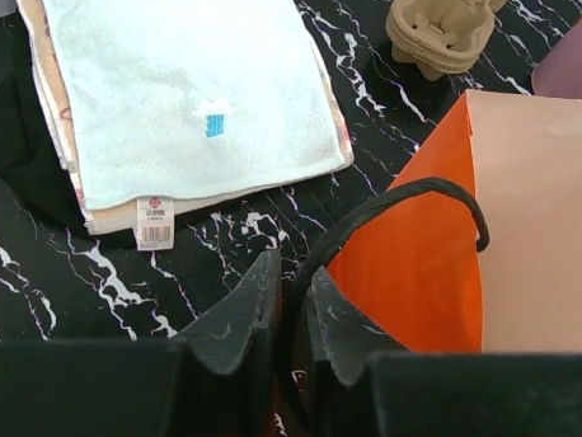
Camera distance of the black cloth located at (19, 149)? In inches, please. Approx. 16.3 inches
Is the folded pale towel located at (179, 61) or pixel (494, 134) the nearer one? Pixel (494, 134)
Tell me how far into the scene pixel (521, 175) sits, measured from the camera. In inches, please. Approx. 8.2 inches
Depth of pixel (108, 269) from the viewer? In inches, please. Approx. 16.3 inches
The black cloth located at (19, 149) from the folded pale towel located at (179, 61), distance? In inches, please. Approx. 6.1 inches
Which lies at a shorter distance from the camera: pixel (469, 32) or pixel (304, 249)? Pixel (304, 249)
Is pixel (135, 193) set back farther from the camera than pixel (501, 173)? Yes
